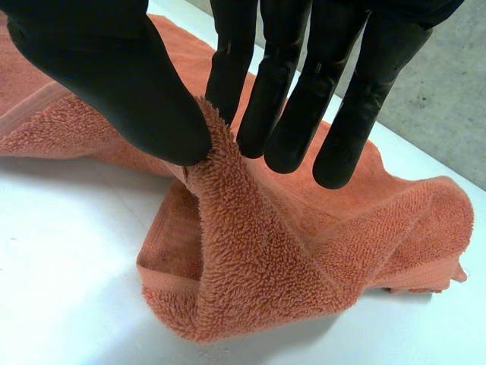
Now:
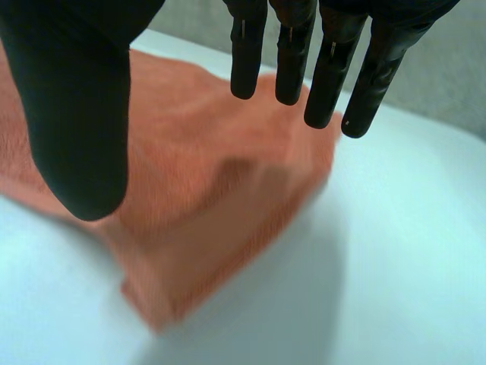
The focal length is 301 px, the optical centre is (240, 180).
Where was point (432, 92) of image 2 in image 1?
out of view
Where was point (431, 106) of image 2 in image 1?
out of view
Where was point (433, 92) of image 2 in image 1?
out of view
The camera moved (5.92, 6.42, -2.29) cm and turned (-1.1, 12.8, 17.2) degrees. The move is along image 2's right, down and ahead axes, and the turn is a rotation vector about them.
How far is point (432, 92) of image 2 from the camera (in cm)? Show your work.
Same point in image 1: out of view, so can't triangulate
Depth by eye ≈ 56.8 cm
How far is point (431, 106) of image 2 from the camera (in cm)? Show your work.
Same point in image 1: out of view, so can't triangulate
Depth by eye ≈ 58.0 cm
